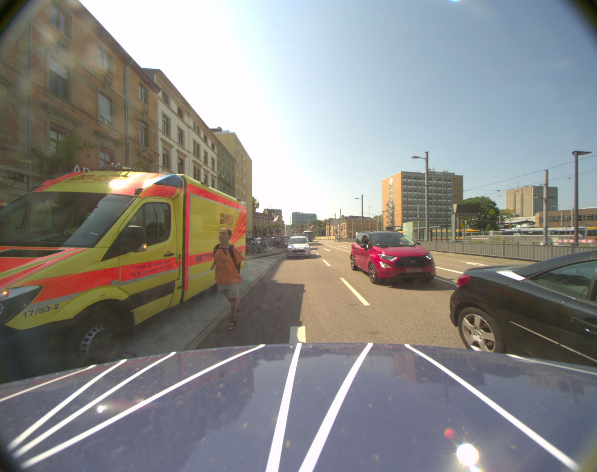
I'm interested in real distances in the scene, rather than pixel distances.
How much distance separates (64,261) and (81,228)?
216 cm

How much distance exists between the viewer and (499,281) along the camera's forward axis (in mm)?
2600

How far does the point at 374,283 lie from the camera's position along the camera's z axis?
600 centimetres

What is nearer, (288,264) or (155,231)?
(155,231)

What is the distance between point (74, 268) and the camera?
2202mm

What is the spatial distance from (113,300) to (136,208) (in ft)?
4.13

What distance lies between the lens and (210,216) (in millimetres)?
4802

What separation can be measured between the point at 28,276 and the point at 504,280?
516 centimetres

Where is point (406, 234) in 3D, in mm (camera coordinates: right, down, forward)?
(22345, -762, 43784)

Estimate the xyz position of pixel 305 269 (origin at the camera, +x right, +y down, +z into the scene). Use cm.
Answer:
(27, 154, 1016)

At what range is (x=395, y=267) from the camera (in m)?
5.61

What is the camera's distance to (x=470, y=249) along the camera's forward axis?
13.6m

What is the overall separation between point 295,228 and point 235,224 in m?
61.7

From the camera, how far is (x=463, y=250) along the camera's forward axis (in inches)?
559

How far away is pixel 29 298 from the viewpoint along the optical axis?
1829 mm

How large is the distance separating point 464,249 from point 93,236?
1799 cm

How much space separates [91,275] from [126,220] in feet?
2.61

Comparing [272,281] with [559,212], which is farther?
[559,212]

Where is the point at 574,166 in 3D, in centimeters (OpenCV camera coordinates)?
(1112, -290, 848)

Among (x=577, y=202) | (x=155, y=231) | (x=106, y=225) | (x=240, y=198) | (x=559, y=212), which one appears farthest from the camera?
(x=559, y=212)

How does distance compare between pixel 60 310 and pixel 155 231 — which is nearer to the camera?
pixel 60 310

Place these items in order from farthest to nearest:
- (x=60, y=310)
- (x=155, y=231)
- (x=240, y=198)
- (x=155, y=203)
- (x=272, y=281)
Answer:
1. (x=240, y=198)
2. (x=272, y=281)
3. (x=155, y=231)
4. (x=155, y=203)
5. (x=60, y=310)

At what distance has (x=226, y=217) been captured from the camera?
566 cm
